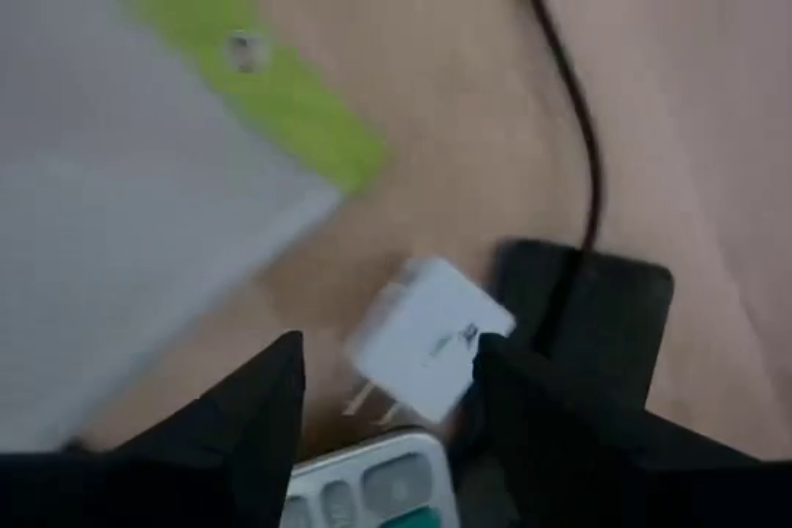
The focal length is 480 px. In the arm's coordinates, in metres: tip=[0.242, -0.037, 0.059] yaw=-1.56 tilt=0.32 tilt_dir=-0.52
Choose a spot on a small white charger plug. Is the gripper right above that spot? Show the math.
Small white charger plug: at (429, 341)
Spot straight below the gripper: (346, 306)
Offset right in the image ≈ 0.024 m
Offset up in the image ≈ -0.009 m
Image right, in the arm's axes = (cos(yaw), sin(yaw)) = (cos(-1.56), sin(-1.56)) = (0.011, -1.000)
Image up, in the arm's axes = (-sin(yaw), cos(yaw)) = (1.000, 0.011)
Move = offset right × image right + offset up × image up = 0.024 × (0.011, -1.000) + (-0.009) × (1.000, 0.011) = (-0.009, -0.024) m
Goal = tip + move = (0.242, -0.037) + (-0.009, -0.024) = (0.233, -0.061) m
Distance to move = √((-0.009)² + (-0.024)²) = 0.026 m
Lined up (within 0.02 m)? 0.026 ≥ 0.02, so no
